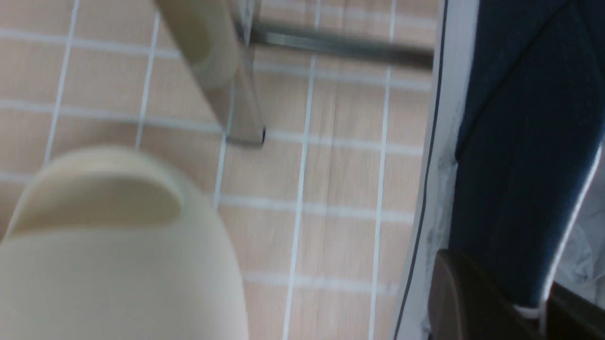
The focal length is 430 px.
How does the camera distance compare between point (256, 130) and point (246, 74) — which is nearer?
point (246, 74)

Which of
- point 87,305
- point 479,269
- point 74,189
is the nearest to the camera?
point 479,269

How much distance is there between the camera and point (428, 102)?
0.27 meters

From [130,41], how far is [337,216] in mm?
165

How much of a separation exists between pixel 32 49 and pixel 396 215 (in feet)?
0.79

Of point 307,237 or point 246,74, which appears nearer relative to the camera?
point 246,74

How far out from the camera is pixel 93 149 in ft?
0.74

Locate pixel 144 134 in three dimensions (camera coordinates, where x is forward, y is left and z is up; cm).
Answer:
(25.2, 9.4, 2.4)

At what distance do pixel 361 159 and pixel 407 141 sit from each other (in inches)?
1.25

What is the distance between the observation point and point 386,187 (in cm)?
26.0

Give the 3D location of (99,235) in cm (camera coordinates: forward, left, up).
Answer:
(18.7, 9.0, -2.6)

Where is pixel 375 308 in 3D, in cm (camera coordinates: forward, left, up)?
(24.5, -4.0, -7.6)

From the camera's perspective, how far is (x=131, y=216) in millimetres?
223

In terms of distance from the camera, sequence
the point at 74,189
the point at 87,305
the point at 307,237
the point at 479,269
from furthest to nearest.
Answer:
1. the point at 307,237
2. the point at 74,189
3. the point at 87,305
4. the point at 479,269

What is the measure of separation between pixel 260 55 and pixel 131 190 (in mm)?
113

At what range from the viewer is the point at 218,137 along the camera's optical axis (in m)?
0.26

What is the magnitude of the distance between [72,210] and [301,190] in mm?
123

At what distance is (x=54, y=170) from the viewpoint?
220 millimetres

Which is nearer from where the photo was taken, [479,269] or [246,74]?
[479,269]

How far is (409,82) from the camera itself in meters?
0.27

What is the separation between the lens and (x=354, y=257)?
0.25 metres

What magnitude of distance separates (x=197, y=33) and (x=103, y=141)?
0.15 metres

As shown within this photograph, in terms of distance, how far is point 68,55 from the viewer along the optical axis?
25.8 centimetres
